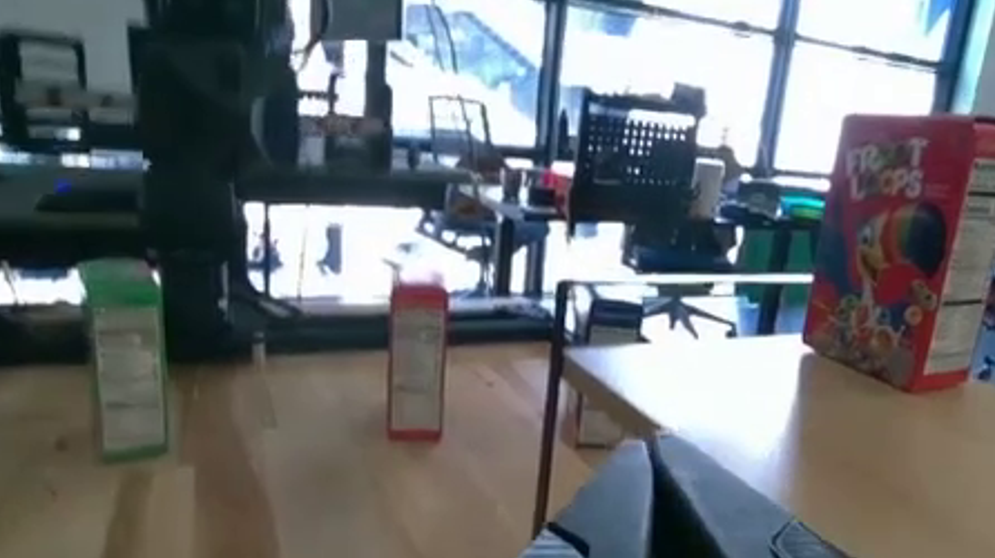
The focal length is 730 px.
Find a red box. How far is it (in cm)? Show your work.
Position in the image: (420, 291)
Edge pixels: (412, 437), (421, 270)
Size in the image = sqrt((421 - 412)^2 + (437 - 270)^2) = 167 px
Actual size ≈ 13.1 cm
Depth = focal length * actual size / size in the image = 730 * 13.1 / 167 = 57.3 cm
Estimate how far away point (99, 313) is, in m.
0.46
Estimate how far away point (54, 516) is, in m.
0.42
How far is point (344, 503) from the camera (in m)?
0.47
